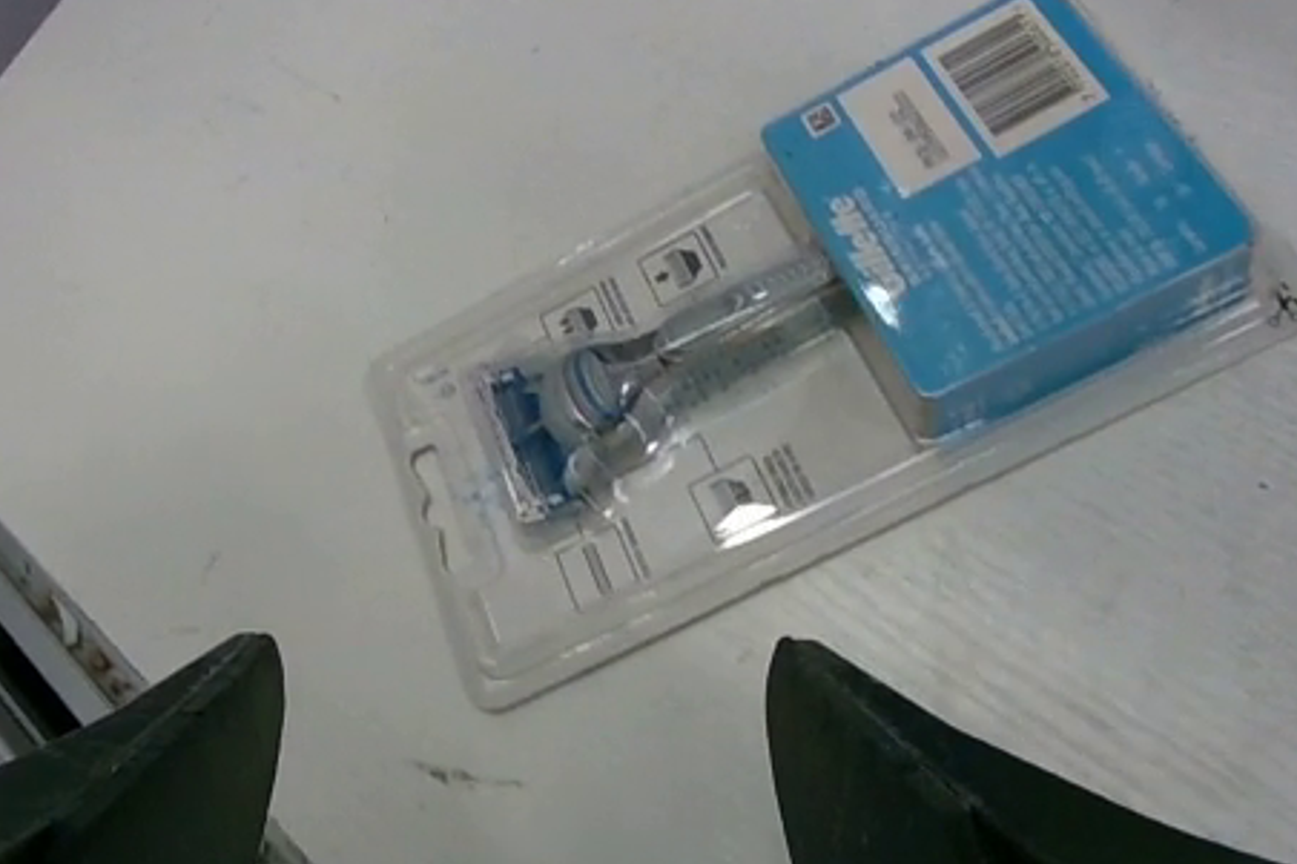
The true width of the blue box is 7.0 centimeters.
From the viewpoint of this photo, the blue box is 22.9 centimeters away.
